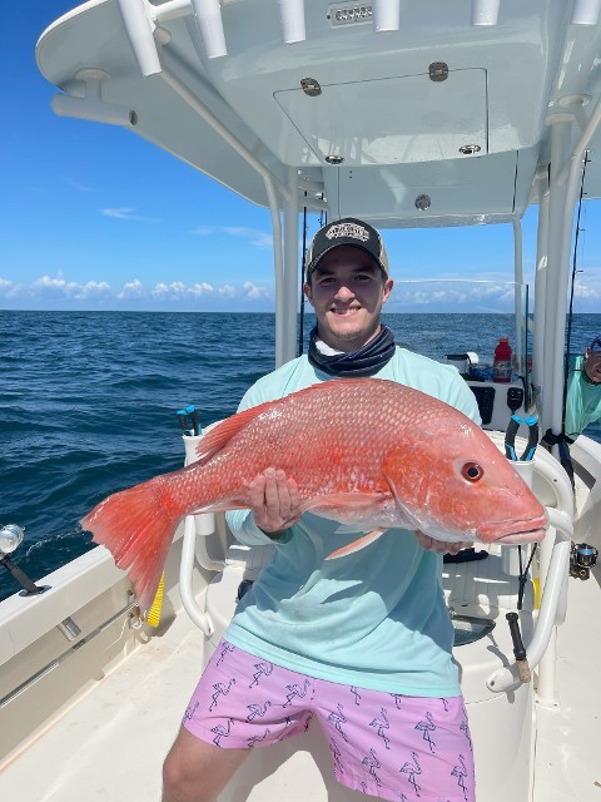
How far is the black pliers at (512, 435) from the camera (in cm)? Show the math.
Edges: (521, 415), (521, 462)
Physical size across the line of sight ~ 18.9 cm
Apparent size = 462 - 415 = 47 px
Focal length ~ 570 px
Depth = focal length * physical size / apparent size = 570 * 18.9 / 47 = 229.2 cm
